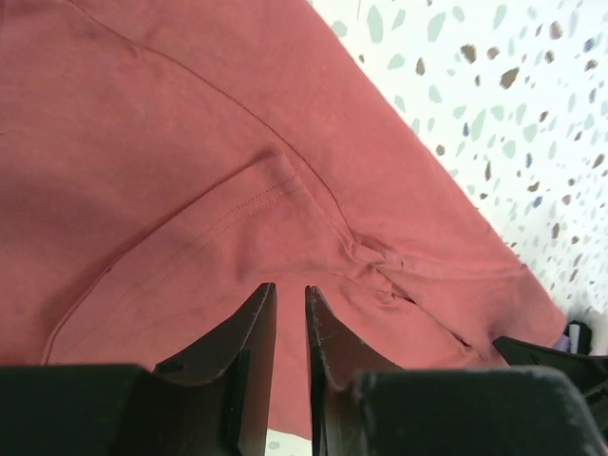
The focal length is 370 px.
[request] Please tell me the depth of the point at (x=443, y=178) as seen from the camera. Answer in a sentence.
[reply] The range from the camera to the point at (x=443, y=178) is 11 in.
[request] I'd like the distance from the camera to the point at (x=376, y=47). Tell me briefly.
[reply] The point at (x=376, y=47) sits 9 in from the camera.
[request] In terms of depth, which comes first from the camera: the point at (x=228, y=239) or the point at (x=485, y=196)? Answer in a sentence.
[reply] In the comparison between the point at (x=228, y=239) and the point at (x=485, y=196), the closer to the camera is the point at (x=228, y=239).
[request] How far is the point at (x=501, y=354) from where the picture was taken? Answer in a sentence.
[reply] The distance between the lens and the point at (x=501, y=354) is 15 in.
